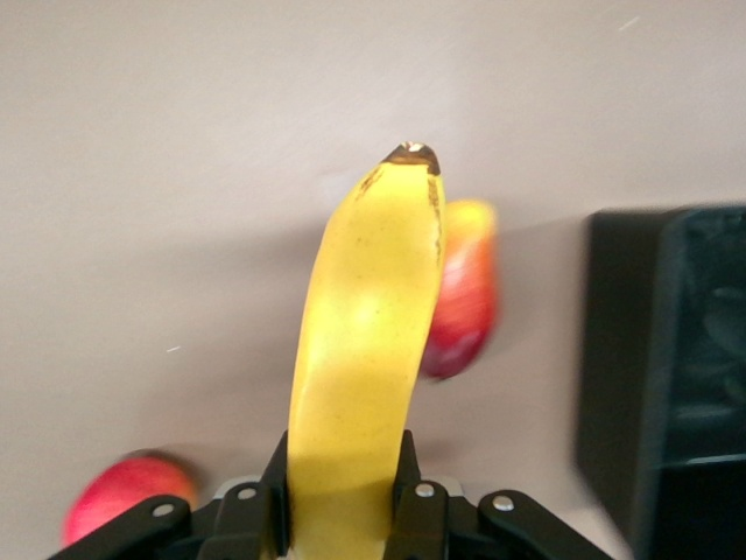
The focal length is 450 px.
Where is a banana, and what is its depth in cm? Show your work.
Location: (374, 286)
Edge pixels: (300, 339), (419, 364)
Size in the image = √((419 - 300)² + (364 - 339)²) = 122 px
True size ≈ 3.3 cm
Depth = focal length × true size / size in the image = 450 × 3.3 / 122 = 12.2 cm
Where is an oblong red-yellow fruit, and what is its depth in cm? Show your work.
Location: (467, 309)
Edge pixels: (455, 375), (482, 201)
Size in the image = √((482 - 455)² + (375 - 201)²) = 176 px
True size ≈ 11.6 cm
Depth = focal length × true size / size in the image = 450 × 11.6 / 176 = 29.7 cm
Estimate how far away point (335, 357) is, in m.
0.116
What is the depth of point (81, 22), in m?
0.276
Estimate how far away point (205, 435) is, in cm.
34.3
